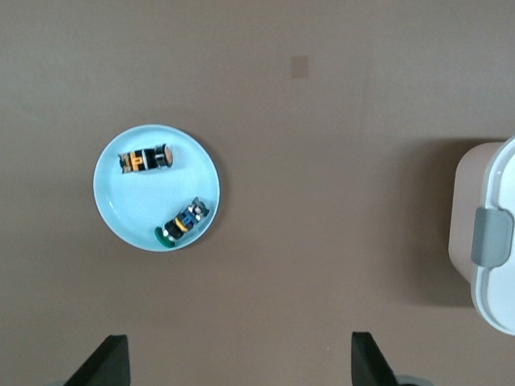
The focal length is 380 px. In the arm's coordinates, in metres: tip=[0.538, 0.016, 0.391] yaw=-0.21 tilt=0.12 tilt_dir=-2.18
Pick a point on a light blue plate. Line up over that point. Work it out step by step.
Light blue plate: pixel (137, 202)
Spot straight below the gripper: (271, 187)
Gap right in the image: about -0.202 m
Gap up in the image: about -0.021 m
Image right, in the arm's axes = (cos(yaw), sin(yaw)) = (cos(-0.21), sin(-0.21)) = (0.978, -0.208)
Image up, in the arm's axes = (-sin(yaw), cos(yaw)) = (0.208, 0.978)
Move = gap right * image right + gap up * image up = -0.202 * (0.978, -0.208) + (-0.021) * (0.208, 0.978) = (-0.202, 0.021) m
Target = tip + move = (0.538, 0.016) + (-0.202, 0.021) = (0.336, 0.037) m
Length of the move = sqrt((-0.202)^2 + 0.021^2) = 0.203 m
Lined up before the move (within 0.02 m)? 0.203 >= 0.02, so no
